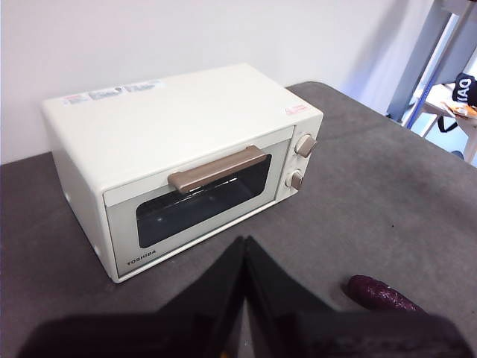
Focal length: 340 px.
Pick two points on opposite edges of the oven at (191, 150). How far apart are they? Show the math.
Physical size ≈ 26.6 cm
Endpoints: (156, 80), (230, 226)
Size in the image = √((230 − 156)² + (226 − 80)²) = 164 px
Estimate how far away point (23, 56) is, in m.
0.58
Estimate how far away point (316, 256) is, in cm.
57.7
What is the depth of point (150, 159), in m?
0.40
